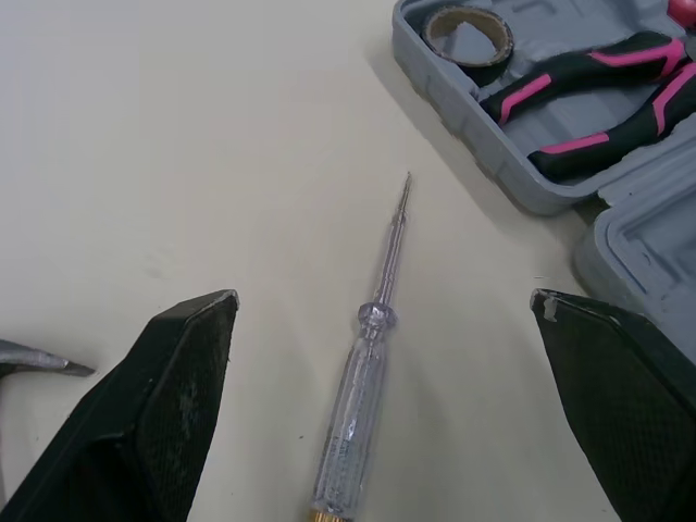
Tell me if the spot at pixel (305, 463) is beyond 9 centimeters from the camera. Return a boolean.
True

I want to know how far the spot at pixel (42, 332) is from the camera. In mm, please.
About 136 millimeters

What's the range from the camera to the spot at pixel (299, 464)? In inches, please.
About 5.1 inches

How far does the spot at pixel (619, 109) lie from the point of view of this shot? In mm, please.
About 181 millimeters

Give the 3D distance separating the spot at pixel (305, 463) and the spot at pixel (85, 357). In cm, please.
About 7.7 centimeters

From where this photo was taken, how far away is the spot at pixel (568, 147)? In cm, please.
About 16.0 centimeters

